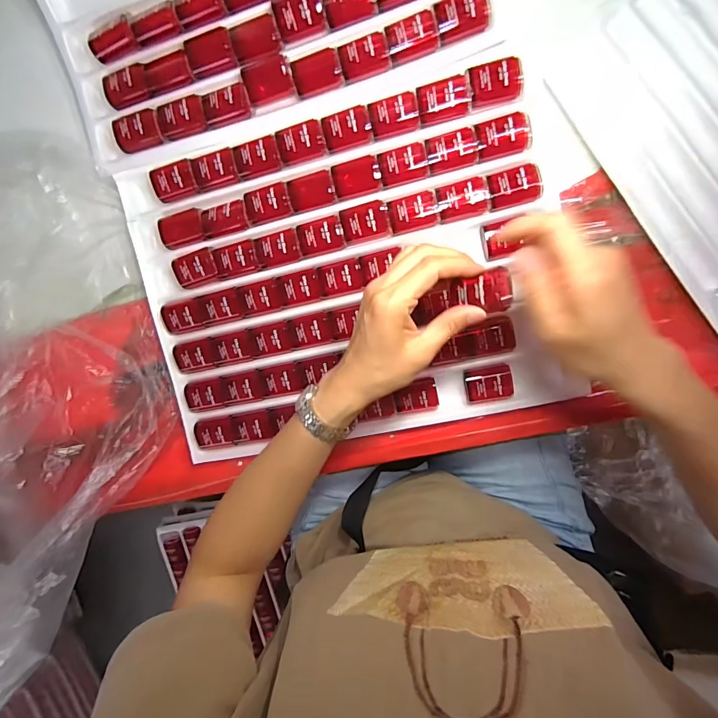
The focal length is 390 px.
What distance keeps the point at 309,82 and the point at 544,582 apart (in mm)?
442

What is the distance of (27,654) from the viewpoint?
389 mm

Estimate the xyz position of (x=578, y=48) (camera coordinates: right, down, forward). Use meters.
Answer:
(0.180, -0.255, 0.320)

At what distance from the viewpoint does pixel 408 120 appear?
337mm

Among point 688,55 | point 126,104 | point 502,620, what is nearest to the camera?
point 502,620

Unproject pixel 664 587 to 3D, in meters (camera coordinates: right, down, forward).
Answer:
(0.568, 0.425, 0.724)

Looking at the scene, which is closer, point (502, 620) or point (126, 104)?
point (502, 620)

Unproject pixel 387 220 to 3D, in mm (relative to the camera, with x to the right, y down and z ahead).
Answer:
(25, -123, 346)

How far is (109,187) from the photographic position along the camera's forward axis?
0.394 metres

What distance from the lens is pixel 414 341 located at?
0.272 metres

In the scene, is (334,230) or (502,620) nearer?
(502,620)

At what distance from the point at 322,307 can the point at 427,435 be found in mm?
162

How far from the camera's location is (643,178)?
0.325 meters

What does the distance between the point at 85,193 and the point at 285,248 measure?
22.7cm

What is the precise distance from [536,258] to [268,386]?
0.260 metres

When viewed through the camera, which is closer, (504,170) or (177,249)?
(504,170)

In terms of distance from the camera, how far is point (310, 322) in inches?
14.40

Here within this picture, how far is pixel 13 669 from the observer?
385 mm

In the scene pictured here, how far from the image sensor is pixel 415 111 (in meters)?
0.334

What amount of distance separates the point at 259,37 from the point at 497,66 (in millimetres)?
206

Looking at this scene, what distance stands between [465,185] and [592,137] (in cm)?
11.1

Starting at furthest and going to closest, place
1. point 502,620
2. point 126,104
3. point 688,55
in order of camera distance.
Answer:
1. point 126,104
2. point 688,55
3. point 502,620

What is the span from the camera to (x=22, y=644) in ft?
1.240
